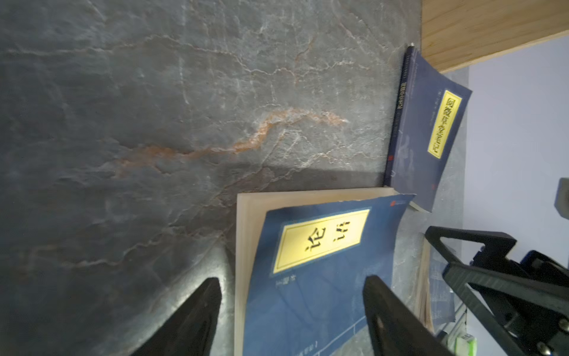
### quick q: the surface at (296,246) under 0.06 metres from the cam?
No.

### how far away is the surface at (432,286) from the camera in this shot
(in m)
0.325 metres.

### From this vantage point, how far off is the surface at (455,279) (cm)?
16.2 centimetres.

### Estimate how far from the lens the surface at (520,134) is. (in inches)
18.5 inches.

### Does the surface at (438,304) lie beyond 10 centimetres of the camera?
Yes.

